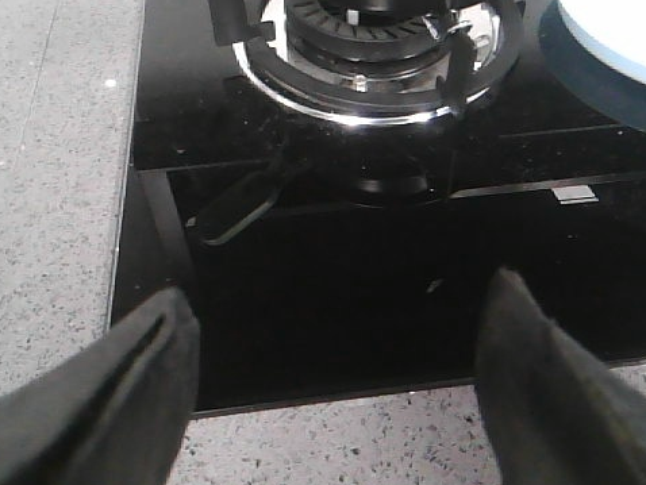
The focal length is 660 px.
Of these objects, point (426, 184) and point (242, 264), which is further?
point (426, 184)

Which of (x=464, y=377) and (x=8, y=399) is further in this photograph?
(x=464, y=377)

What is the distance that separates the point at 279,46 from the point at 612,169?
20.4 centimetres

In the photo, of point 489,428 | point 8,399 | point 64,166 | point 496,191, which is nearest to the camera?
point 8,399

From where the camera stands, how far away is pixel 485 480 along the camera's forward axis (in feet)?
0.85

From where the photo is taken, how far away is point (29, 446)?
0.232ft

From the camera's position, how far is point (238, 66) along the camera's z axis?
0.41 m

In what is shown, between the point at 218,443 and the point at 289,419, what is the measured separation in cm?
2.9

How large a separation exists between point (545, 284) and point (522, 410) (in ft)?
0.72

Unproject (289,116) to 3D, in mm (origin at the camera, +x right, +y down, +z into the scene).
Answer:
(-19, -73, 380)

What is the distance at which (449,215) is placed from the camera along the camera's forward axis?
33.4 centimetres

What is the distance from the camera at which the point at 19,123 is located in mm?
386

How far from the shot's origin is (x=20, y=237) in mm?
337

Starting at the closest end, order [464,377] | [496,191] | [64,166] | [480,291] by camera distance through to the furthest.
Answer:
[464,377] < [480,291] < [496,191] < [64,166]

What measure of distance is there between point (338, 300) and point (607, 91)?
215 millimetres

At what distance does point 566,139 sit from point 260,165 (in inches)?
6.73

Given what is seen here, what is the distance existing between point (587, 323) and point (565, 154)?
104mm

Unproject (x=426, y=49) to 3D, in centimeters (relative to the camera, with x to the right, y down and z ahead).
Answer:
(6.0, -11.2, 37.5)

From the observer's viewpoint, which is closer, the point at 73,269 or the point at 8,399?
the point at 8,399

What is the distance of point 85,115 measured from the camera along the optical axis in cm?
38.9

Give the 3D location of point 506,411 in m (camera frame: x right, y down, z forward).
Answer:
(0.029, 0.027, 0.106)

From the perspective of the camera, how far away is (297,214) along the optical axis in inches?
13.30

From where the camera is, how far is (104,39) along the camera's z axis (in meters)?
0.43
